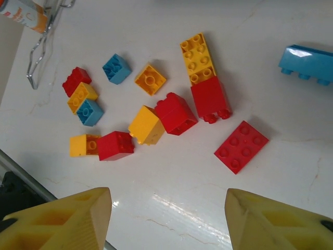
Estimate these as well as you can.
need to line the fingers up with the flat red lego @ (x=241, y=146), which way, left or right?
right

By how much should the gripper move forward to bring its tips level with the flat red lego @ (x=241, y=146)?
108 mm

